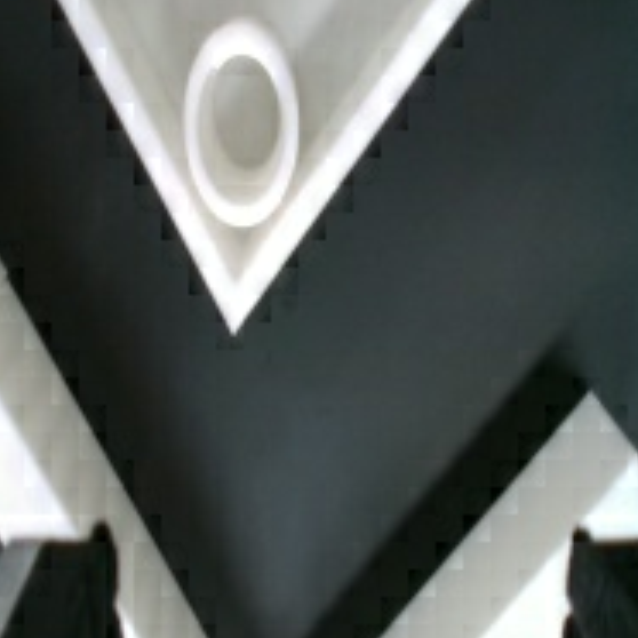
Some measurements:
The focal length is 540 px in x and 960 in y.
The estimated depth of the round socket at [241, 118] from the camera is 7.2 inches.
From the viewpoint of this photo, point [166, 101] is 7.0 inches away.
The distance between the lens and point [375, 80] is 7.0 inches.
